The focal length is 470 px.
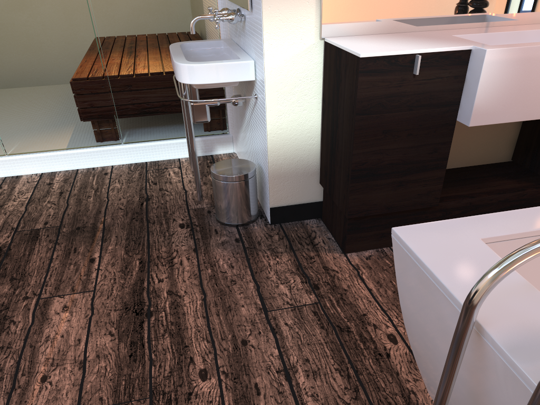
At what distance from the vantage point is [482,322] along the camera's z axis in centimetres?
72

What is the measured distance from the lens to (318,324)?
66.6 inches

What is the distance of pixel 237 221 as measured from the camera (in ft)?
7.47

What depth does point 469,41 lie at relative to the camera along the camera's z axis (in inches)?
66.7

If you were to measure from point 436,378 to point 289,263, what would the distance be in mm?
1006

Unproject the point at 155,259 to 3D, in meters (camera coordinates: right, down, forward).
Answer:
(-0.50, 0.17, 2.07)

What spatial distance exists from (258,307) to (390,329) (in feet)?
1.60

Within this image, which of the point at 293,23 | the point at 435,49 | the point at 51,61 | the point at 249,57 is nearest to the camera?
the point at 435,49

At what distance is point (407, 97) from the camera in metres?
1.68

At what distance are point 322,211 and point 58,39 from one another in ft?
5.73

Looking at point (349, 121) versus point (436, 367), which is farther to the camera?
point (349, 121)

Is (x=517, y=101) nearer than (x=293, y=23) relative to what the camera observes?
Yes

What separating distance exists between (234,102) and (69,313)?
50.5 inches

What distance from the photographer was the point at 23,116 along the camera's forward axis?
2752 mm

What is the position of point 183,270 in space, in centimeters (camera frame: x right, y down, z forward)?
(-37, 21, 199)

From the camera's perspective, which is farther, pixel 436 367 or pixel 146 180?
pixel 146 180

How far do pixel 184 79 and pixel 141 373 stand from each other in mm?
1220

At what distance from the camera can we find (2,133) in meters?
2.77

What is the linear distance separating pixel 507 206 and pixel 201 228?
1.43 metres

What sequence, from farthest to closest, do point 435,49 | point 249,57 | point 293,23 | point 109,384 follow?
point 249,57, point 293,23, point 435,49, point 109,384

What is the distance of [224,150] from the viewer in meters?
3.13

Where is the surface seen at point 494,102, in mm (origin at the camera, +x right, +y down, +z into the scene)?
(807, -426, 1677)

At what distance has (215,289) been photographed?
1.88m
